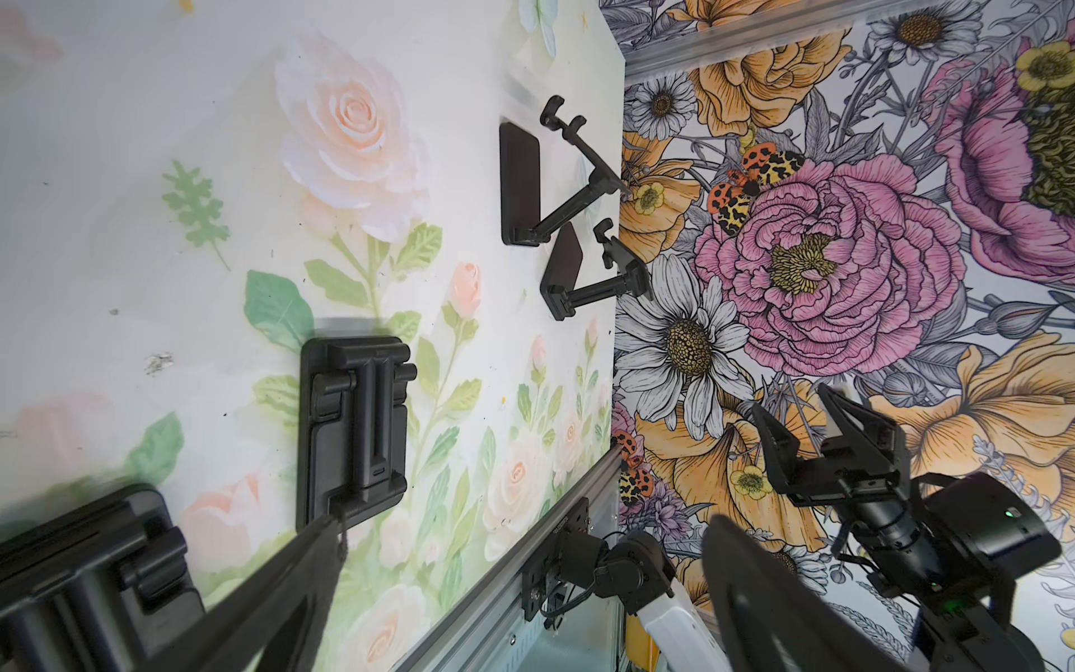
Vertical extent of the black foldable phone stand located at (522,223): 10 centimeters
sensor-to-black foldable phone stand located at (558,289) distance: 47 centimeters
